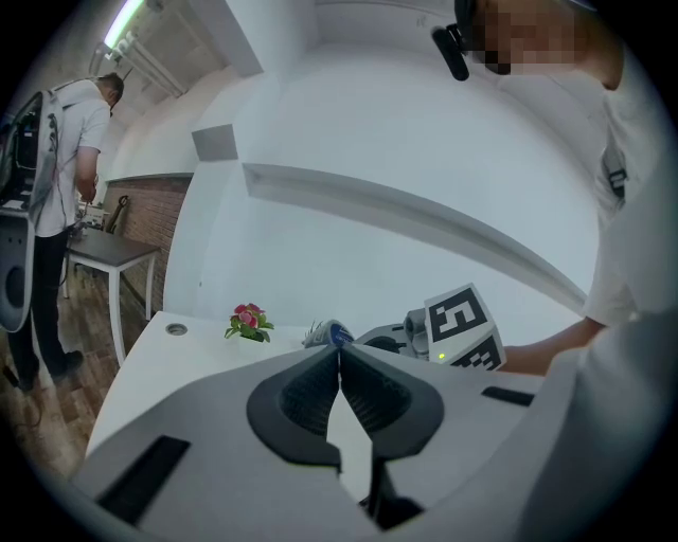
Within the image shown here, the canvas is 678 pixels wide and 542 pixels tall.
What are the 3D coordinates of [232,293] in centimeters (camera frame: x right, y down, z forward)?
(-68.5, 15.9, 91.1)

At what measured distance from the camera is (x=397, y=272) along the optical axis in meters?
0.818

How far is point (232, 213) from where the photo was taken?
822 mm

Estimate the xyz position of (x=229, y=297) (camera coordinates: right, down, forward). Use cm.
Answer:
(-71.4, 18.9, 91.4)

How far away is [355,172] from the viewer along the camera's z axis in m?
0.680

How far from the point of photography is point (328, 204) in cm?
85.1

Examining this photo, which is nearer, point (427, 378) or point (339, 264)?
point (427, 378)

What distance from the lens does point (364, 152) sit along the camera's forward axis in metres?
0.677

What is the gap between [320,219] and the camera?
2.809 ft

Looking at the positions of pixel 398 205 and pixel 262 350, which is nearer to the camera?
pixel 262 350

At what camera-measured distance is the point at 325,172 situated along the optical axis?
0.693m

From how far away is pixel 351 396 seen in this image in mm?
91

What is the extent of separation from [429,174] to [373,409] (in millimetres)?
893

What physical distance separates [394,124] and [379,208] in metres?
0.486

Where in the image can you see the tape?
(331, 335)

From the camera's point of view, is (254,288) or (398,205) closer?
(398,205)

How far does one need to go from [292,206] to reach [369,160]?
1.587 feet

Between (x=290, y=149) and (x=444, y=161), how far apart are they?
2.628ft
